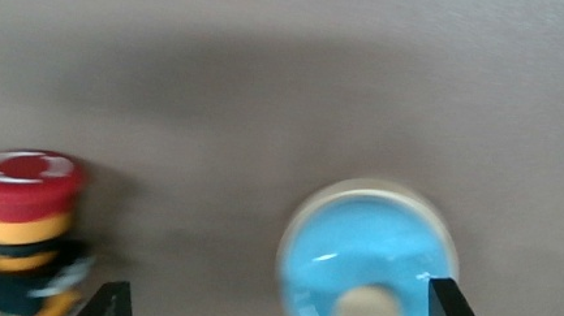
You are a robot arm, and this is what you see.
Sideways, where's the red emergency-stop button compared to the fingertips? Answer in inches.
left 3.6 in
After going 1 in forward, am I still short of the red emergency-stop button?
no
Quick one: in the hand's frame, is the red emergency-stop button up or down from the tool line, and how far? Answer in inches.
up 1.2 in
